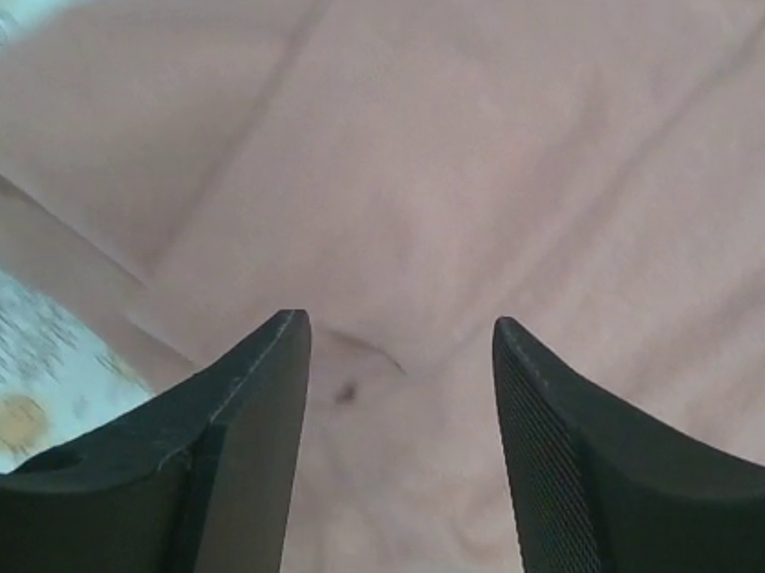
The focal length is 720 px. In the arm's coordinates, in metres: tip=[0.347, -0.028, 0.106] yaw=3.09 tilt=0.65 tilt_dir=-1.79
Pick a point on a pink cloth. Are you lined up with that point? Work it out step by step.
Pink cloth: at (621, 72)
Spot straight below the gripper: (365, 233)
Offset right in the image: about 0.083 m
Offset up in the image: about 0.051 m
Image right, in the arm's axes = (cos(yaw), sin(yaw)) = (cos(3.09), sin(3.09)) = (-0.999, 0.052)
Image up, in the arm's axes = (-sin(yaw), cos(yaw)) = (-0.052, -0.999)
Move = offset right * image right + offset up * image up = 0.083 * (-0.999, 0.052) + 0.051 * (-0.052, -0.999) = (-0.086, -0.047) m
Target = tip + move = (0.347, -0.028) + (-0.086, -0.047) = (0.261, -0.075) m
Length of the move = sqrt((-0.086)^2 + (-0.047)^2) = 0.098 m
Lined up (within 0.02 m)? 0.098 >= 0.02, so no
